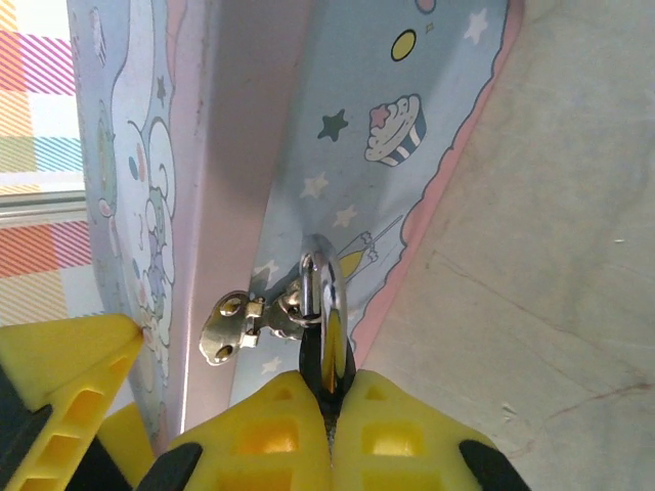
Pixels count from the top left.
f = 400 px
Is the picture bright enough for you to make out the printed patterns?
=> Yes, the scene is lit well enough to see the printed patterns clearly.
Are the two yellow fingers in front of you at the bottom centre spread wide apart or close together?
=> Close together
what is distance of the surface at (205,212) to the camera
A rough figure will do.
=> 70 mm
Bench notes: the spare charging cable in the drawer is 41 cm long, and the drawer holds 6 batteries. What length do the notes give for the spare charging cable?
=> 41 cm
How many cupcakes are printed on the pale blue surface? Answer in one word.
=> One
